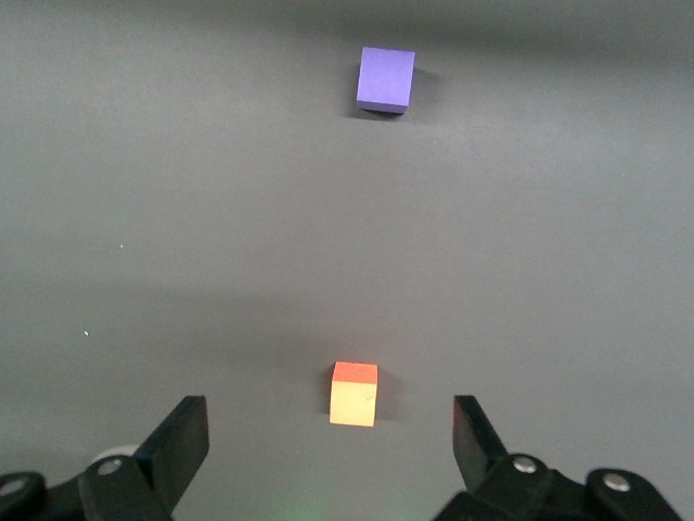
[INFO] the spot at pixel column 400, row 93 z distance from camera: 48.8 cm
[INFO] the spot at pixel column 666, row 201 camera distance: 55.0 cm
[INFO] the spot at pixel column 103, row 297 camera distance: 62.0 cm
